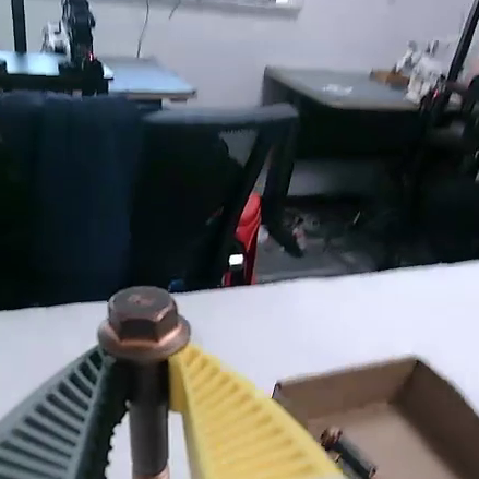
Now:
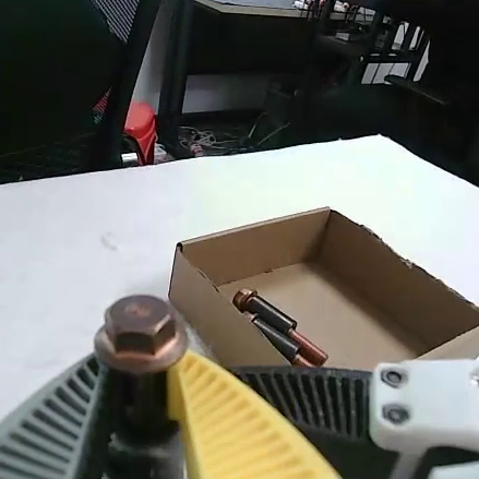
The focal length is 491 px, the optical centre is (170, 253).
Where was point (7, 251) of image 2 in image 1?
hidden
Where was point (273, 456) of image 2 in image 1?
on the gripper
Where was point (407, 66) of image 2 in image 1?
out of view
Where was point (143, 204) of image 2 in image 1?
[248, 325]
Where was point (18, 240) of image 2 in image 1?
hidden
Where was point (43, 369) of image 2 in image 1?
hidden
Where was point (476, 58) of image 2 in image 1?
out of view
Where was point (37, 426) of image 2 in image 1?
on the gripper
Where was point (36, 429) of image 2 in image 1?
on the gripper
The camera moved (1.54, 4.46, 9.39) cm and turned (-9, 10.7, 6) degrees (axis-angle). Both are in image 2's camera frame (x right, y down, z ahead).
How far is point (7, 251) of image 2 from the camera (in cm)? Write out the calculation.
Same point in image 1: hidden, so can't triangulate
Estimated depth ≈ 48.1 cm
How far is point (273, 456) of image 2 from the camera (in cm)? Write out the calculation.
Same point in image 1: it moves with the camera, so can't triangulate
Estimated depth ≈ 8.4 cm
